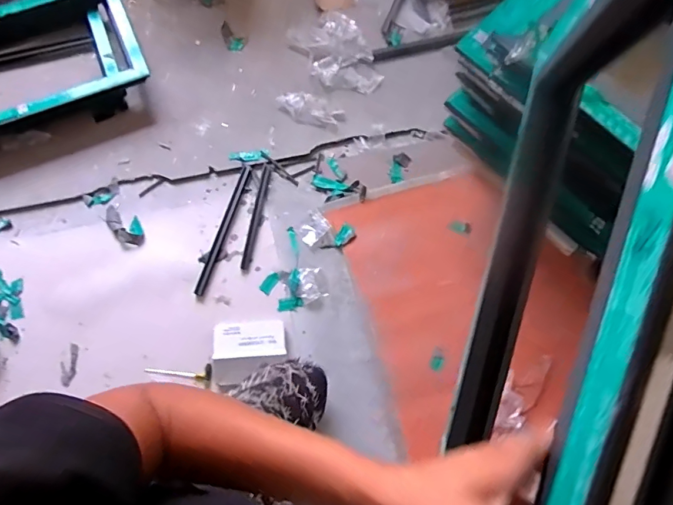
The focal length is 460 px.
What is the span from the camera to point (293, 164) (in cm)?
167.2

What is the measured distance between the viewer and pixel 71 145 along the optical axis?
5.245ft

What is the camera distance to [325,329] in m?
1.52

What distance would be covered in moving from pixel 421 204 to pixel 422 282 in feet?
0.92

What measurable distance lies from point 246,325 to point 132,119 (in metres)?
0.89

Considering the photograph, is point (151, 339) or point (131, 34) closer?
point (151, 339)

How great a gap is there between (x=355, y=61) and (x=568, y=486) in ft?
5.80

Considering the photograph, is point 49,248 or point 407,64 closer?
point 49,248

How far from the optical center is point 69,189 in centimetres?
155.1

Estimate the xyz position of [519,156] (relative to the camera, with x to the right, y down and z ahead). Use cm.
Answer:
(28.0, -14.7, 73.1)

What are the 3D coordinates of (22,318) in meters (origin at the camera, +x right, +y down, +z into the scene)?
(-1.017, 0.213, 1.421)

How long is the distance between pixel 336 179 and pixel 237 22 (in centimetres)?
80.5

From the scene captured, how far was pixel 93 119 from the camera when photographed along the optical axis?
1623 mm

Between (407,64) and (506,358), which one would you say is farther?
(407,64)

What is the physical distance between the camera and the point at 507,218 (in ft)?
2.46

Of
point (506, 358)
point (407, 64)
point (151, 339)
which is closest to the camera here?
point (506, 358)

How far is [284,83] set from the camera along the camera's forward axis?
1760 mm

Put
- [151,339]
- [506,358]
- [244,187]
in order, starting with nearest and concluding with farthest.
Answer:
[506,358]
[151,339]
[244,187]

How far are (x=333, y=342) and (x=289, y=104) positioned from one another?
885 millimetres

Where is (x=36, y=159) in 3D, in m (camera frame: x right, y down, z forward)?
(-1.085, -0.335, 1.592)

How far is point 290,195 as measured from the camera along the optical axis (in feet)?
5.37

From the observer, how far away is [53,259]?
4.914 ft

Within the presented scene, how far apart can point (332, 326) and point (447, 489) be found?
49.08 inches
